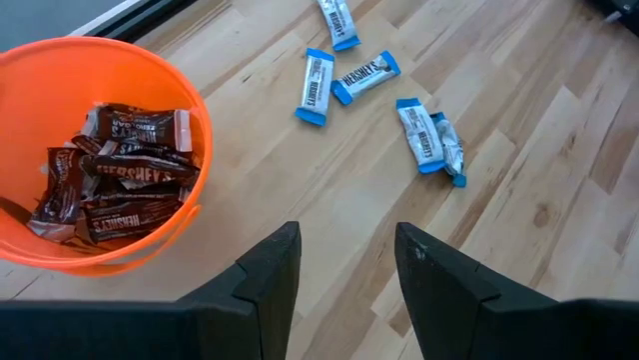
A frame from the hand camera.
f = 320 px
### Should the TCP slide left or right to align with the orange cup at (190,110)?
Left.

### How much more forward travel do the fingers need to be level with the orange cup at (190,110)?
14.4cm.

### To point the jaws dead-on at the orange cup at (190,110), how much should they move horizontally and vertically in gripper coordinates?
Left: 10.7cm; up: 2.4cm.

